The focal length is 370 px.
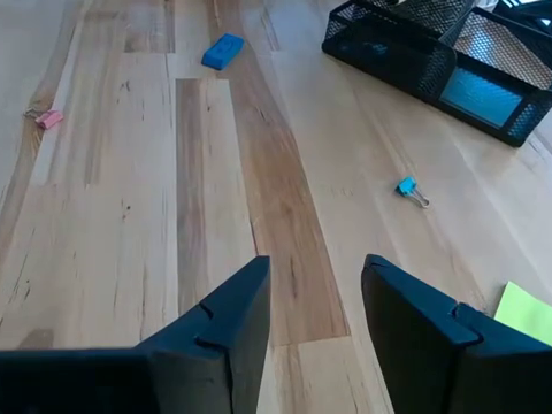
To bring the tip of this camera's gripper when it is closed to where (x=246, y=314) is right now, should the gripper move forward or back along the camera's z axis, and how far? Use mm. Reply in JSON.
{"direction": "back", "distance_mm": 38}

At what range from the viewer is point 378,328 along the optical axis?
92 mm

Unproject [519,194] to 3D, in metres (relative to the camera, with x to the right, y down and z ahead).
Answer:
(0.183, -0.009, 0.276)

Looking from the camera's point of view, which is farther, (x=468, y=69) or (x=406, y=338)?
(x=468, y=69)

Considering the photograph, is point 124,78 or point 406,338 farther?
point 124,78

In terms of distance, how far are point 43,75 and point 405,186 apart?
0.950 ft

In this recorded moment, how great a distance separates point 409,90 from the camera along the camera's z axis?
339mm

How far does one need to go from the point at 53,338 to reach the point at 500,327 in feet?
0.617

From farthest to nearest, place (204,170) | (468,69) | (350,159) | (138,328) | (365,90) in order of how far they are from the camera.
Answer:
(468,69), (365,90), (350,159), (204,170), (138,328)

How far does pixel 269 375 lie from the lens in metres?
0.179

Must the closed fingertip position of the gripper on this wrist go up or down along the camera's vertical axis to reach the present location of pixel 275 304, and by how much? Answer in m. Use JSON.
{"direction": "down", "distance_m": 0.033}

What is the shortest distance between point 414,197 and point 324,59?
17.7 cm

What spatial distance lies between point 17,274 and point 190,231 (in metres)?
0.089

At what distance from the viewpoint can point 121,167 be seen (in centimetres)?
24.9

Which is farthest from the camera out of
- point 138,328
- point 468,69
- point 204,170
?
point 468,69

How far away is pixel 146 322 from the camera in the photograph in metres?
0.188

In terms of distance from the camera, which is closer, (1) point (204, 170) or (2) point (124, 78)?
(1) point (204, 170)

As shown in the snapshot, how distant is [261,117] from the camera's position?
0.973 feet

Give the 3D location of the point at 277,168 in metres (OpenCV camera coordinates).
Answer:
(0.001, -0.027, 0.264)

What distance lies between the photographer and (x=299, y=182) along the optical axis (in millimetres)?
259

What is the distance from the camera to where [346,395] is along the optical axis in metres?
0.177

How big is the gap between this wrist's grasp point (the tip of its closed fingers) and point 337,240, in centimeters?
12.6

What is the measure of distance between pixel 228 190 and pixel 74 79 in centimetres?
16.4

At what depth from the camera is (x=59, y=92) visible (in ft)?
0.944

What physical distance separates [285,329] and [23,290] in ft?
0.438

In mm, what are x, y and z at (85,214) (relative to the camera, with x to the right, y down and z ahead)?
(-112, 4, 223)

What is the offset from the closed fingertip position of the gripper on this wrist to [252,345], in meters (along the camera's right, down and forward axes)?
(-0.019, 0.009, -0.033)
